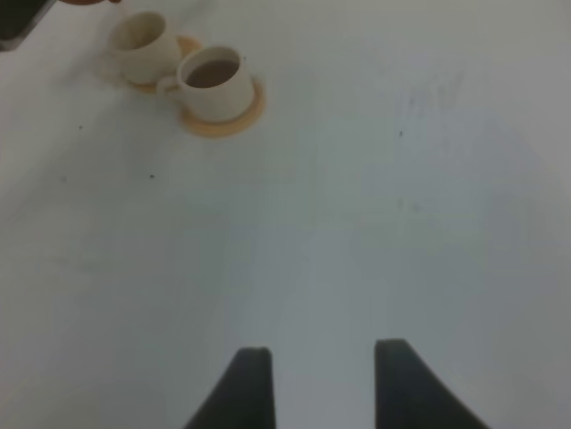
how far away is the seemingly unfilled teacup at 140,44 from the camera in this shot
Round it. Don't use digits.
Twenty inches.
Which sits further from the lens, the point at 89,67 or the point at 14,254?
The point at 89,67.
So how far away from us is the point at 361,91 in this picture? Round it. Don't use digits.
Eighteen inches.
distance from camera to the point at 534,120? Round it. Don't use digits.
Sixteen inches.
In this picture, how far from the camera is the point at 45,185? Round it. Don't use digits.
Eighteen inches.
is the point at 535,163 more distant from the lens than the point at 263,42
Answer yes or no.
No.
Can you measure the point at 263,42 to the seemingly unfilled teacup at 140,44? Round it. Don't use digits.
Four inches.
